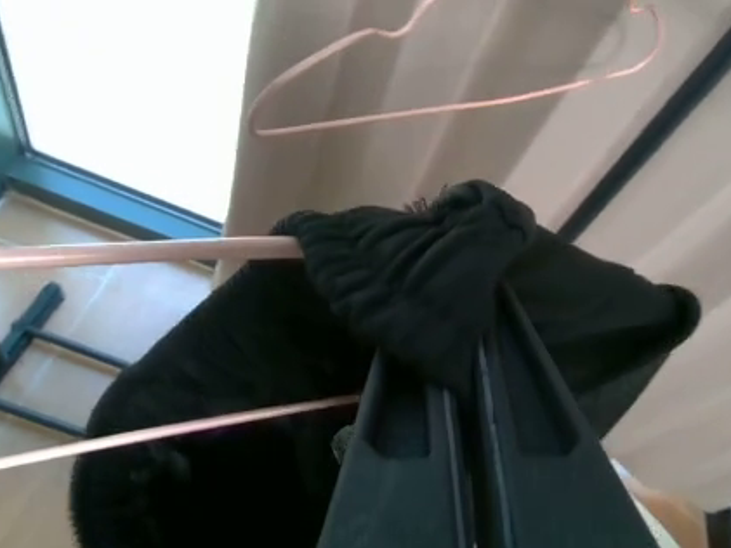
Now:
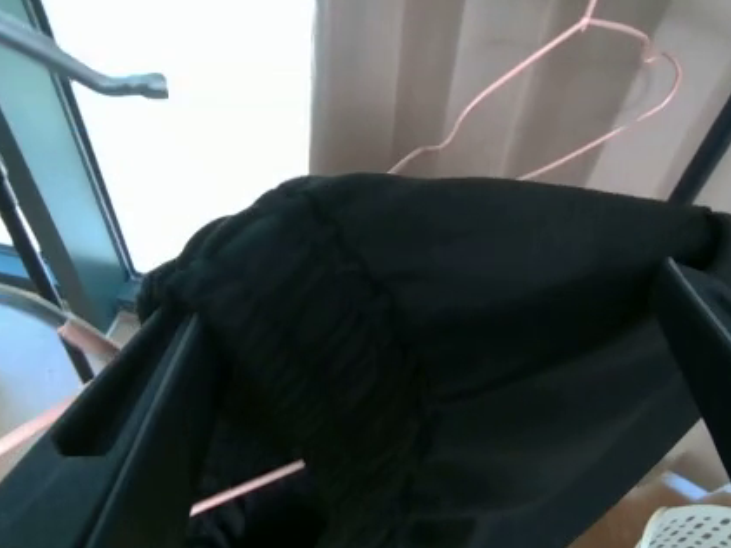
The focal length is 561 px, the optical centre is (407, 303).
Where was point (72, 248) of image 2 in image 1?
out of view
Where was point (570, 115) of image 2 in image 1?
[535, 59]
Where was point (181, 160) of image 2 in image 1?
[101, 27]
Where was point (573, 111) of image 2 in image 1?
[539, 56]
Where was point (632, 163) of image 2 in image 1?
[587, 124]
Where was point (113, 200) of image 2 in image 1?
[11, 54]
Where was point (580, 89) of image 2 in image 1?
[551, 32]
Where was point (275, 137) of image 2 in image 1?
[214, 24]
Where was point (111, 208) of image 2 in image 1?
[8, 63]
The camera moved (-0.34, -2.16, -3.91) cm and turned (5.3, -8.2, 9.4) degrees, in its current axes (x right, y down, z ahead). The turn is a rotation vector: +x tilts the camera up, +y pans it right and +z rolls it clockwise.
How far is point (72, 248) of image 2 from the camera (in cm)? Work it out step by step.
Same point in image 1: out of view, so can't triangulate
Depth by eye ≈ 119.6 cm
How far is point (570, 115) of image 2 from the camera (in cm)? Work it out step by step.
Same point in image 1: (535, 59)
Lens distortion: small
Without the rotation = (535, 59) rotated by (-5.3, 8.2, -9.4) degrees = (578, 86)
Disparity in y = 86 - 115 = -29 px
Pixels from centre = 86 - 303 = -217 px
Depth = (focal length * move down - pixels from centre * move ahead) / disparity = (561 * (-2.16) - (-217) * (-3.91)) / (-29) = (-1211.76 - 848.47) / (-29) = -2060.23 / (-29) = 71.0 cm
